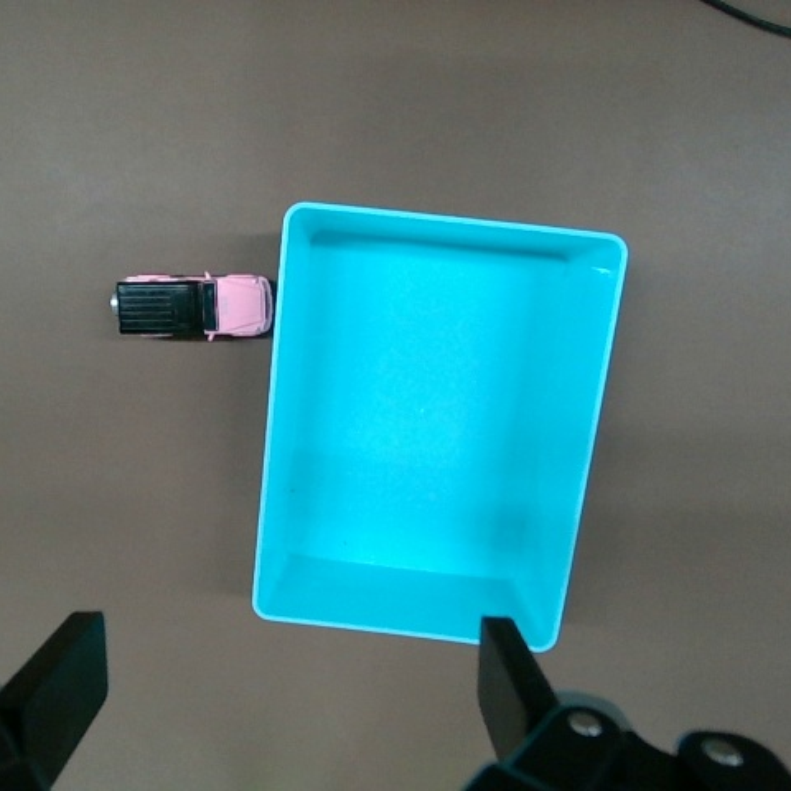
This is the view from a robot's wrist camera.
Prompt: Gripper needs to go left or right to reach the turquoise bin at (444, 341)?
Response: right

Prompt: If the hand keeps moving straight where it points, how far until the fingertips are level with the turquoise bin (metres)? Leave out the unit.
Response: 0.399

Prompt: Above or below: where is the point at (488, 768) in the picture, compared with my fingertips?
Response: below

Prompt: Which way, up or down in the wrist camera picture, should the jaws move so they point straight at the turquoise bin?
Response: up

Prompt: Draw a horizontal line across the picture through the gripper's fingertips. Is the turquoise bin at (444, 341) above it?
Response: yes

